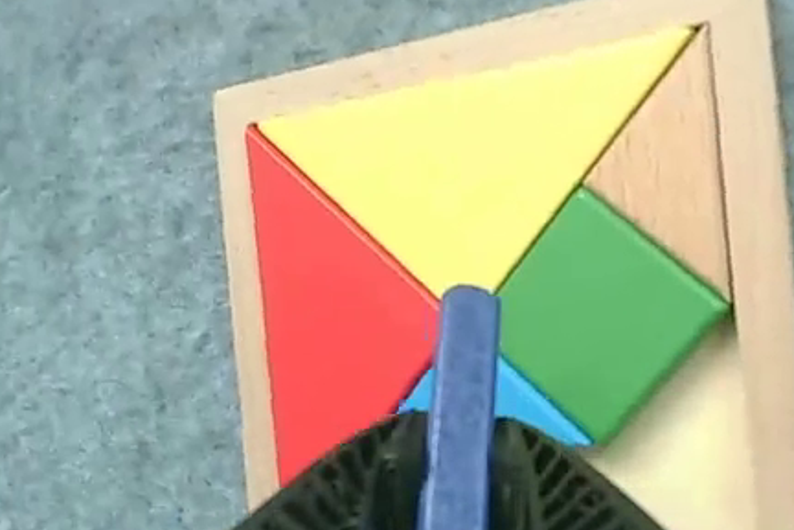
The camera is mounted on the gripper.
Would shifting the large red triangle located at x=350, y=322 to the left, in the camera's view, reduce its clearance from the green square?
no
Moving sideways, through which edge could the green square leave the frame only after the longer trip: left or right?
left
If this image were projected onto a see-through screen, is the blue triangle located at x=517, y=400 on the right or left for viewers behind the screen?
left
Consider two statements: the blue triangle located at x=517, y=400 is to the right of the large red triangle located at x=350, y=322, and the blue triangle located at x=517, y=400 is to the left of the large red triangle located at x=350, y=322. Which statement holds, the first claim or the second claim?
the first claim
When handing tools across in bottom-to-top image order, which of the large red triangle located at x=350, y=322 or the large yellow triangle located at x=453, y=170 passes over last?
the large yellow triangle
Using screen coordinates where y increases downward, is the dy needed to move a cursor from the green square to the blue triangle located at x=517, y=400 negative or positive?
positive
